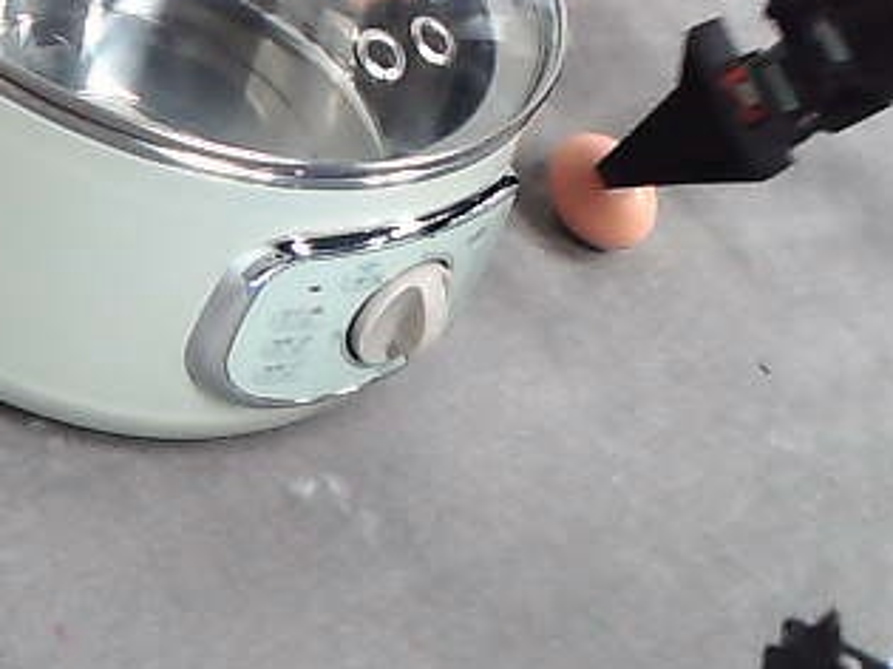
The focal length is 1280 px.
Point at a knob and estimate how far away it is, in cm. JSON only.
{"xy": [403, 316], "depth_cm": 39.5}
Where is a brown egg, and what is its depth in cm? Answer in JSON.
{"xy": [605, 216], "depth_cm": 57.6}
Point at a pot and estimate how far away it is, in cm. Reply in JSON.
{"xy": [111, 168], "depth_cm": 32.8}
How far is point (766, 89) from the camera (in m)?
0.491
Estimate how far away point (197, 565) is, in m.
0.418
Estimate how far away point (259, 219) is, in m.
0.344
